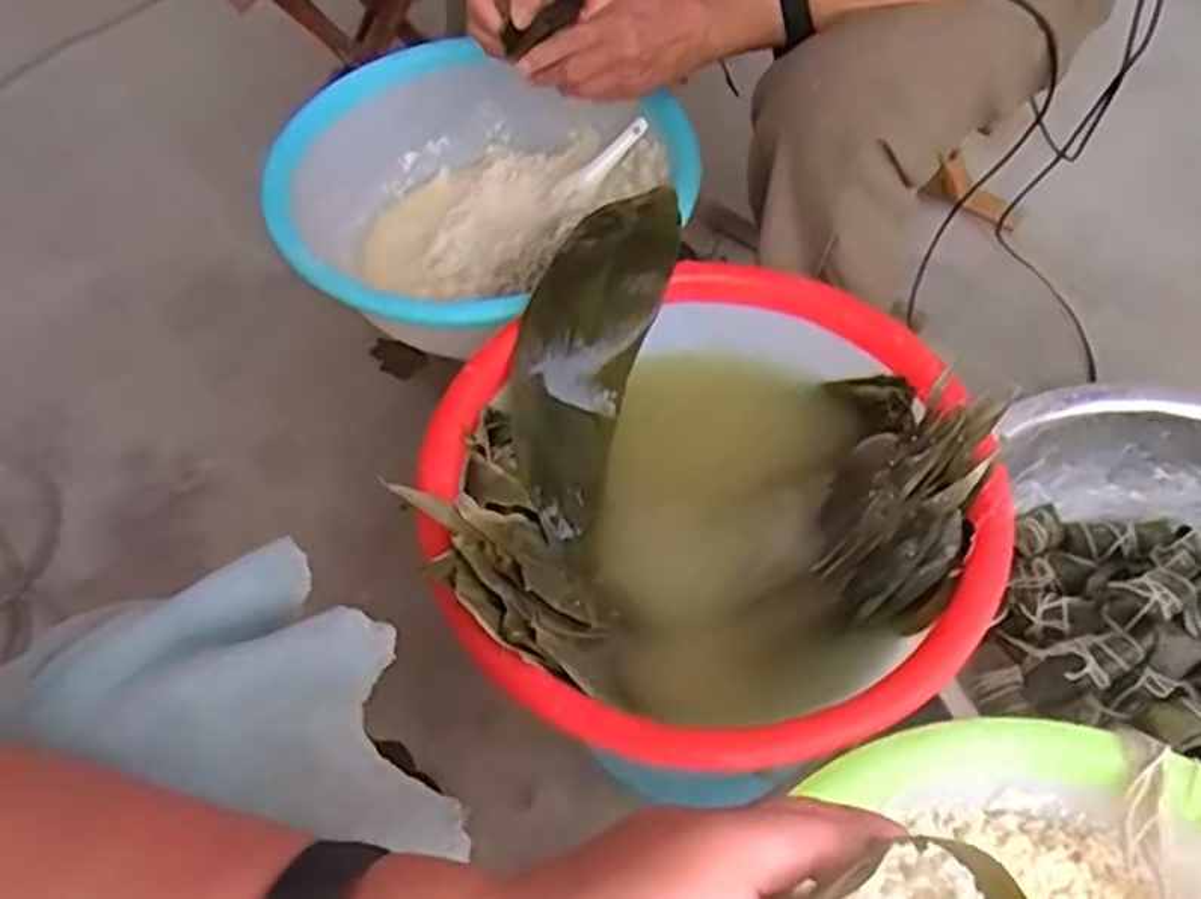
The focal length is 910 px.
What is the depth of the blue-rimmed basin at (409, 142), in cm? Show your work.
Edge pixels: (336, 300), (670, 92)
Actual span ≈ 36.0 cm
Span in the image = √((670 − 336)² + (300 − 92)²) = 393 px
Distance from the camera = focal length × actual span ÷ span in the image = 910 × 36.0 ÷ 393 = 83.4 cm
